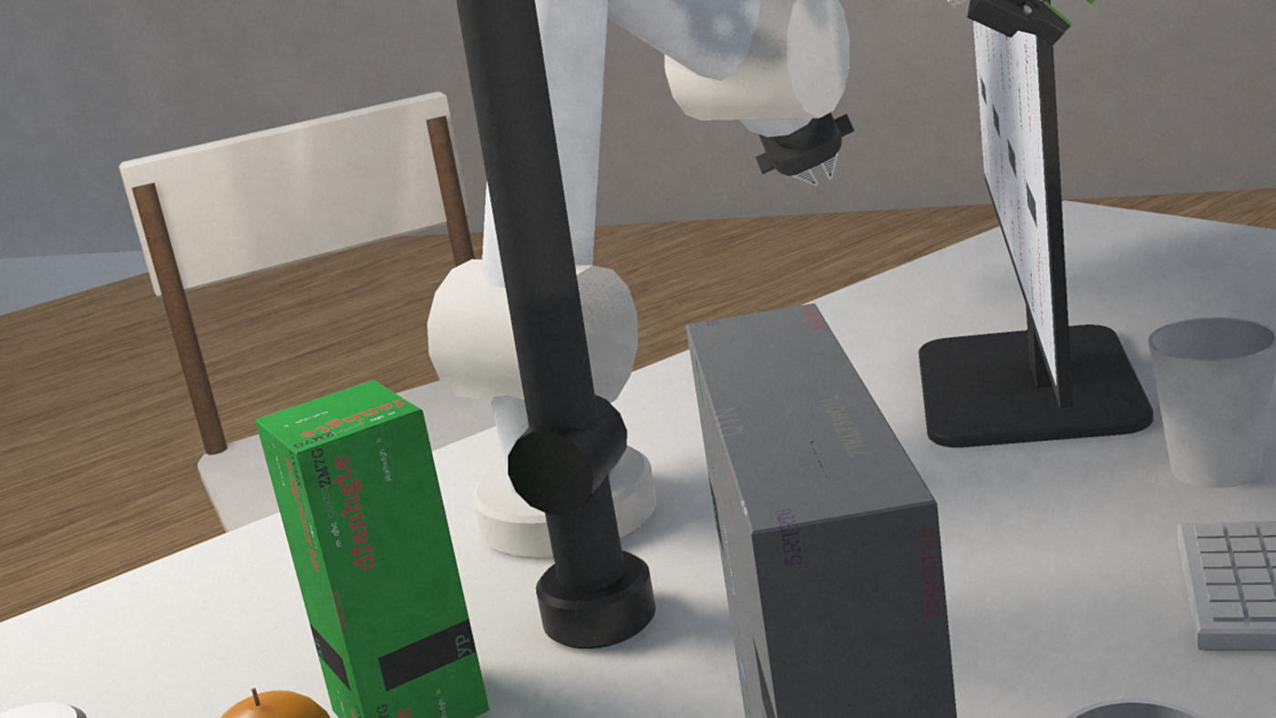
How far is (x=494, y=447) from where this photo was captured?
1253 millimetres

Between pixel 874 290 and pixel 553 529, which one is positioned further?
pixel 874 290

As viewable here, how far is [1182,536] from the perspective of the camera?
2.981ft

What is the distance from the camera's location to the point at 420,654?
836 millimetres

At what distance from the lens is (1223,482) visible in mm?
985

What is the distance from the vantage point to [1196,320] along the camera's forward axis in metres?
1.016

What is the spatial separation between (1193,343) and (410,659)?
0.585 meters

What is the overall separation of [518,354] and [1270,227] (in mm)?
3097

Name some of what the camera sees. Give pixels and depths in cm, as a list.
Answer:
- cup (1214, 396): 95.6 cm

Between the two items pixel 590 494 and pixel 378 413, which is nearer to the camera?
pixel 378 413

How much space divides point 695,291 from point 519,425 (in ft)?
8.916

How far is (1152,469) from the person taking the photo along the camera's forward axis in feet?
3.371

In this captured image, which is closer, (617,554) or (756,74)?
(617,554)

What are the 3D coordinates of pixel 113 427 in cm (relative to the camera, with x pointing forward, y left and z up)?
(344.1, 124.9, -16.4)

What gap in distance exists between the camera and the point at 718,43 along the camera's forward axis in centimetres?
110.4

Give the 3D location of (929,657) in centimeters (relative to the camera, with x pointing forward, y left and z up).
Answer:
(42.9, -8.7, -8.9)

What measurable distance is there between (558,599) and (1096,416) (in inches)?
17.88

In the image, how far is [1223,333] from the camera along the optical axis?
39.86 inches
